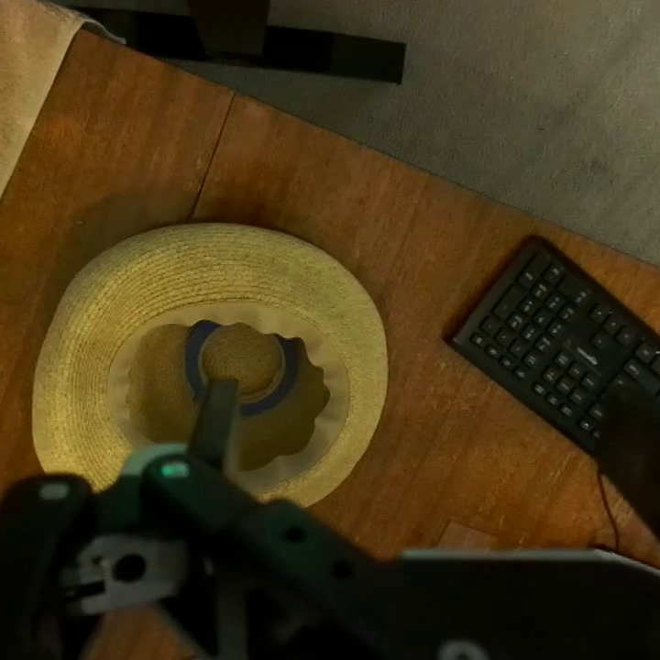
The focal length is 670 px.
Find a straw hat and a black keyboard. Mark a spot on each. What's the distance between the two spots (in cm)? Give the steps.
Straw hat: pixel (210, 301), depth: about 55.5 cm
Black keyboard: pixel (548, 335), depth: about 66.6 cm
Difference across the image: about 32.3 cm
Depth difference = 66.6 - 55.5 = 11.1 cm
Straight-line distance = sqrt(difference across the image^2 + depth difference^2) = sqrt(32.3^2 + 11.1^2) = 34.2 cm
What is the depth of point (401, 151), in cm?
137.8
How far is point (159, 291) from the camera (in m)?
0.550
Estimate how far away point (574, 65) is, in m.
1.358
